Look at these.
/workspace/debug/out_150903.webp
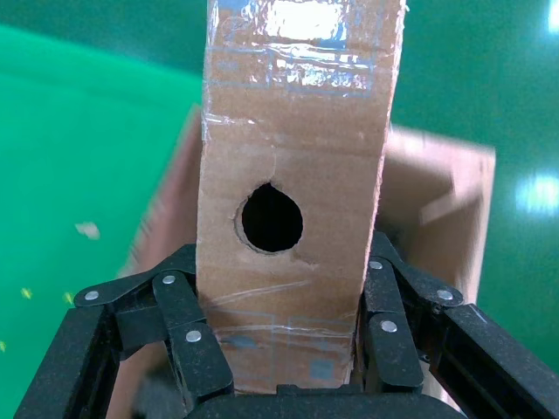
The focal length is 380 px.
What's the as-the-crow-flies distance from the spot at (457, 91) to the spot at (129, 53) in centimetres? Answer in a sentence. Going straight from the spot at (457, 91) to the spot at (129, 53) covers 49.0 centimetres.
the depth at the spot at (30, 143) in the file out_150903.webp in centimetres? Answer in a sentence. The range from the camera to the spot at (30, 143) in the file out_150903.webp is 55.1 centimetres.
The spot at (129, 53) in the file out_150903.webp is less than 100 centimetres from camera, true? yes
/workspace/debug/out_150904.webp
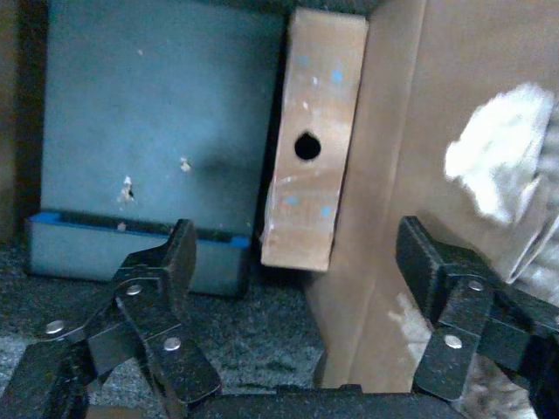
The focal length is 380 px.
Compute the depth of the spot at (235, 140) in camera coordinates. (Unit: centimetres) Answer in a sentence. From the lens, the spot at (235, 140) is about 27.5 centimetres away.
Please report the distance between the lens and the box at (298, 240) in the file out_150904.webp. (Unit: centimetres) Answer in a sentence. The z-distance from the camera to the box at (298, 240) in the file out_150904.webp is 26.0 centimetres.
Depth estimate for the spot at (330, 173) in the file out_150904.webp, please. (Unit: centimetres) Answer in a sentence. The camera's distance to the spot at (330, 173) in the file out_150904.webp comes out to 25.2 centimetres.
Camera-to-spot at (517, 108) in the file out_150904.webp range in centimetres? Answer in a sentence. The camera's distance to the spot at (517, 108) in the file out_150904.webp comes out to 12.0 centimetres.
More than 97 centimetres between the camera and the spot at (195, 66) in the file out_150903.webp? no
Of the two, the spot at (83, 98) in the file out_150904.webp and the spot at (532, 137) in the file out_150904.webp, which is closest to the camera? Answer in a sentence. In the depth comparison of the spot at (83, 98) in the file out_150904.webp and the spot at (532, 137) in the file out_150904.webp, the closer one is the spot at (532, 137) in the file out_150904.webp.
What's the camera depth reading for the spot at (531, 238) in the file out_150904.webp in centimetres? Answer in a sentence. The spot at (531, 238) in the file out_150904.webp sits 11.1 centimetres from the camera.
